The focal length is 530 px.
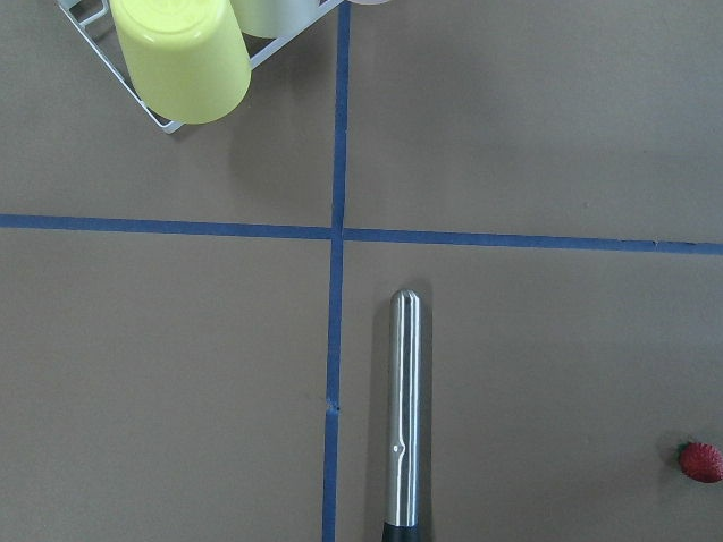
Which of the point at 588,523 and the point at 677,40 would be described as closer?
the point at 588,523

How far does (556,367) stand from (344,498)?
0.196m

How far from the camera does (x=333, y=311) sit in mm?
414

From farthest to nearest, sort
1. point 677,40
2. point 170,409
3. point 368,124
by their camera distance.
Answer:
point 677,40, point 368,124, point 170,409

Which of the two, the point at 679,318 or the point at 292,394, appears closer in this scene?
the point at 292,394

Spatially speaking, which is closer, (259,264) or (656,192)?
(259,264)

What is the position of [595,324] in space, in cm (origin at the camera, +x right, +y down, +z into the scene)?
(19.0, 4.4, 42.9)

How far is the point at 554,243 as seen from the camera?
433 millimetres

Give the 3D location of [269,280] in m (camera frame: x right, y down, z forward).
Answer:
(-0.072, 0.008, 0.412)

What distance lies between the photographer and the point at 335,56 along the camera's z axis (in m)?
0.431

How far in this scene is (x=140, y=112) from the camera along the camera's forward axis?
0.415 metres

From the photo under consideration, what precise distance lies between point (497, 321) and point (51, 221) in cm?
35.5

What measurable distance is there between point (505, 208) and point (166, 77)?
27.1 cm

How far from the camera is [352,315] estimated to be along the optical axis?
0.414 metres

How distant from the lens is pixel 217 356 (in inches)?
15.88

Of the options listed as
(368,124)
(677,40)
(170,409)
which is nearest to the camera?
(170,409)

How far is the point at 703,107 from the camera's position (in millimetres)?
454

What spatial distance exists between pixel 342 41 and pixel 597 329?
314 millimetres

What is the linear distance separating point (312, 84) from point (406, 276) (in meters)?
0.173

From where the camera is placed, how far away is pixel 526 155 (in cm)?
43.7

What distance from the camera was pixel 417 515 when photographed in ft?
1.283

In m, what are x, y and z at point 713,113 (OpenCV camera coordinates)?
(0.304, -0.136, 0.454)

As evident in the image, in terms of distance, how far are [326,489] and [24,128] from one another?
1.186ft
